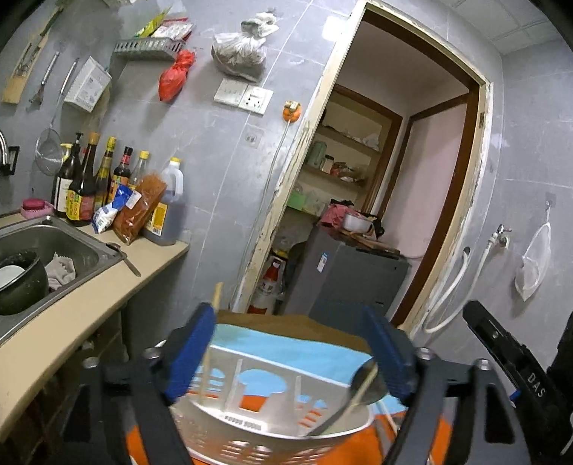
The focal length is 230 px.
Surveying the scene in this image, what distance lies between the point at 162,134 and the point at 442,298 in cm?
111.4

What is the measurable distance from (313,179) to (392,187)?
0.703 metres

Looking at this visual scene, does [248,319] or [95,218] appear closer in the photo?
[248,319]

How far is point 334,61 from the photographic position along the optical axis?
62.5 centimetres

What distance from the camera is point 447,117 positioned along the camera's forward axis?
1.175 meters

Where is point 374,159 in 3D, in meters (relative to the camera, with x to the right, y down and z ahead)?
(0.823, -0.689, 1.985)

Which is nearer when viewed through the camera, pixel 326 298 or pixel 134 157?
pixel 134 157

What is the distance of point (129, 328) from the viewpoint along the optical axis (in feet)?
2.467

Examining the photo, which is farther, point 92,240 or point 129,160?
point 129,160

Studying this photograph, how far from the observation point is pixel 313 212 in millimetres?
1985

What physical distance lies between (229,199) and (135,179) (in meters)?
0.331

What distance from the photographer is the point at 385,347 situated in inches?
3.17

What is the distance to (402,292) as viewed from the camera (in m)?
1.201

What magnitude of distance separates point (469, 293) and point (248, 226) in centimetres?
86.3

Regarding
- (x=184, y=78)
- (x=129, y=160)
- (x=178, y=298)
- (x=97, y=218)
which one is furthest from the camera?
(x=178, y=298)

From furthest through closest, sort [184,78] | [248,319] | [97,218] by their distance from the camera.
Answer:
1. [184,78]
2. [97,218]
3. [248,319]

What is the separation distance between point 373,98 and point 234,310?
81.69 inches

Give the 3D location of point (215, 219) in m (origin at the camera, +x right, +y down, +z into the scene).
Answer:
(-0.224, -0.042, 0.703)

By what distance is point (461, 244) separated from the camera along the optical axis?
0.765 meters

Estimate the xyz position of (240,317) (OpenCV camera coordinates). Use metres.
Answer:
(-0.089, 0.162, 0.417)

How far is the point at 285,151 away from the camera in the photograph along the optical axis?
26.75 inches

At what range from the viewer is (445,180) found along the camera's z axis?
110.8cm

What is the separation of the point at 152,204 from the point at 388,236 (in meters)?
1.569
